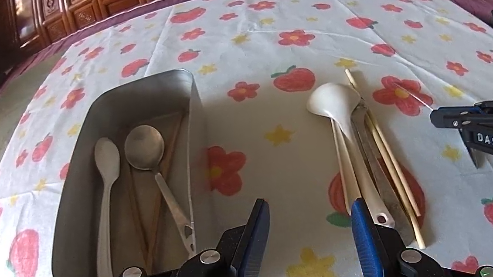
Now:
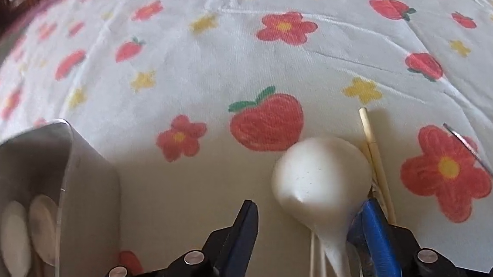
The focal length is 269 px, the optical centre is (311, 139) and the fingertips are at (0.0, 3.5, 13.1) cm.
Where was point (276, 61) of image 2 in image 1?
[294, 54]
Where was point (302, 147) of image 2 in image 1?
[320, 87]
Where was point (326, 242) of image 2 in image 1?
[340, 122]
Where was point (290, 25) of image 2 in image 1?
[297, 36]
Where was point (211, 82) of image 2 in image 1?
[256, 66]
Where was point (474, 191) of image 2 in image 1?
[420, 103]
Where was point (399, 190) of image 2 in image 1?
[373, 103]
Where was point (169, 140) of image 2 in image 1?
[236, 92]
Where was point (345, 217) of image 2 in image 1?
[348, 113]
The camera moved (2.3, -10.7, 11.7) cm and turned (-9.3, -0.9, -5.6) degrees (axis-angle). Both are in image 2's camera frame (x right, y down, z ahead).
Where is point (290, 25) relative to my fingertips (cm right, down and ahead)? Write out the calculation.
Match in image 1: (297, 36)
Lens distortion: small
Corrected for the turn = (297, 36) rotated by (9.3, 0.9, 5.6) degrees = (313, -19)
Parallax in y = -19 − 25 = -44 px
Pixels from centre = -19 − 139 = -158 px
Depth = (focal length × move down − pixels from centre × move ahead) / parallax = (269 × (-10.7) − (-158) × 11.7) / (-44) = (-2878.3 − (-1848.6)) / (-44) = -1029.7 / (-44) = 23.4 cm
Right of the camera ≈ -1.9 cm
Down from the camera ≈ -10.6 cm
From the fingertips = (right, down, depth) − fingertips = (-1.9, -10.6, 23.4) − (0.0, 3.5, 13.1) = (-1.9, -14.1, 10.3) cm
Between the fingers? no
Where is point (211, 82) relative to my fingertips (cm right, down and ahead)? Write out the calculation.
Match in image 1: (256, 66)
Lens distortion: small
Corrected for the turn = (256, 66) rotated by (9.3, 0.9, 5.6) degrees = (267, 12)
Parallax in y = 12 − 82 = -70 px
Pixels from centre = 12 − 139 = -127 px
Depth = (focal length × move down − pixels from centre × move ahead) / parallax = (269 × (-10.7) − (-127) × 11.7) / (-70) = (-2878.3 − (-1485.9)) / (-70) = -1392.4 / (-70) = 19.9 cm
Right of the camera ≈ -7.9 cm
Down from the camera ≈ -4.5 cm
From the fingertips = (right, down, depth) − fingertips = (-7.9, -4.5, 19.9) − (0.0, 3.5, 13.1) = (-7.9, -8.0, 6.8) cm
Between the fingers? no
